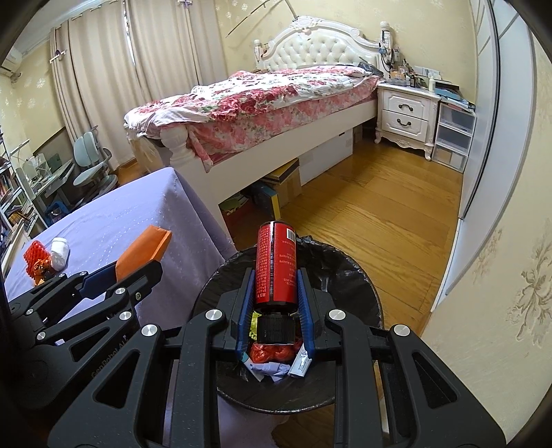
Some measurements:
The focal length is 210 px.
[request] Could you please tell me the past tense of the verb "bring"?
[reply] Brought
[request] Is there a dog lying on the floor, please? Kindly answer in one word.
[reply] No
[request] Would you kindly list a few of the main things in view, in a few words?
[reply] Bed, nightstand, curtains, bin, red container
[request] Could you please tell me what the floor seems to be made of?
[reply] Wood or wood-look laminate
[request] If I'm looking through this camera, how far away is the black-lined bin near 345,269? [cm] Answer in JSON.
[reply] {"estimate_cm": 30.7}
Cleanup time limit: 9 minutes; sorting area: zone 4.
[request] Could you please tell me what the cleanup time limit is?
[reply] 9 minutes
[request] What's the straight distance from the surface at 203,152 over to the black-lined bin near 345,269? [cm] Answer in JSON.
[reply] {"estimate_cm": 58.5}
